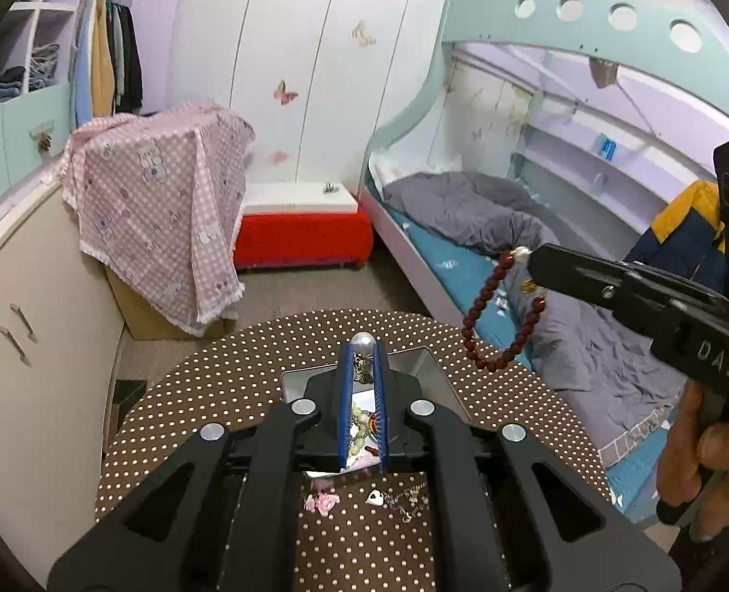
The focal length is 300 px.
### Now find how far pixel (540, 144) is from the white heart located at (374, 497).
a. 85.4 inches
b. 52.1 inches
a

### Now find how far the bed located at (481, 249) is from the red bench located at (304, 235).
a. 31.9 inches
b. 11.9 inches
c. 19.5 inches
a

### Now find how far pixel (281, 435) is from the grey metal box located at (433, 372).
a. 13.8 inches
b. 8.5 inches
b

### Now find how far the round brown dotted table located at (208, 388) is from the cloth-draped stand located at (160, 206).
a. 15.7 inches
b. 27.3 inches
b

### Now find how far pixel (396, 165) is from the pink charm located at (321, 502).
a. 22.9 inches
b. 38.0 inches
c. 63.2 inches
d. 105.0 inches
c

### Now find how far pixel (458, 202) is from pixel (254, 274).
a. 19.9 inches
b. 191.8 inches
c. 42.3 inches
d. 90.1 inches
c

